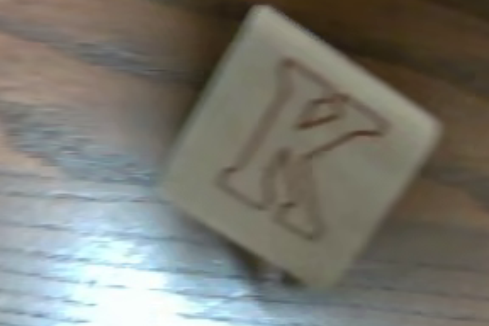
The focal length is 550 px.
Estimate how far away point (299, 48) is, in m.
0.072
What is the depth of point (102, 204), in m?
0.110
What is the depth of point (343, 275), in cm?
11.4
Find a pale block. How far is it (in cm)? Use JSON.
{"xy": [304, 146], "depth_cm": 7.5}
